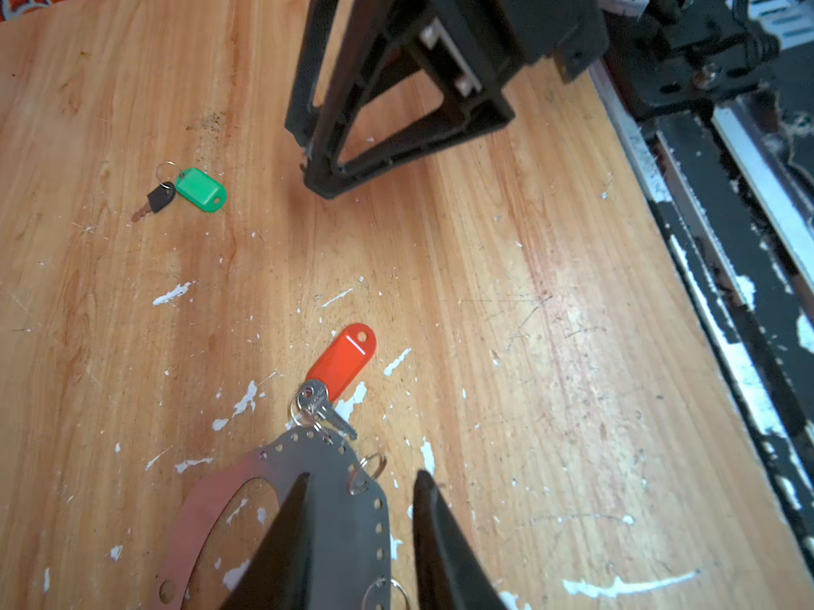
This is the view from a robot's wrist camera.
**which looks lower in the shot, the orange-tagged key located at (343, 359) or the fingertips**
The fingertips.

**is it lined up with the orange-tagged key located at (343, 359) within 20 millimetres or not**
No.

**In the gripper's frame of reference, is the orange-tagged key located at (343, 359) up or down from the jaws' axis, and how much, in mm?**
Down 29 millimetres.

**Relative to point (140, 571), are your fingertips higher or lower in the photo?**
Higher.

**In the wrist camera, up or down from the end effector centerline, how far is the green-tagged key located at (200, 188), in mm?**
Up 39 millimetres.

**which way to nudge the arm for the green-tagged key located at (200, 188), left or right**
Left.

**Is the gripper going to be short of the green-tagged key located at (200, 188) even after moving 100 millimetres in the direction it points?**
Yes.

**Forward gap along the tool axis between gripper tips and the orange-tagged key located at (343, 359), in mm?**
94 millimetres.

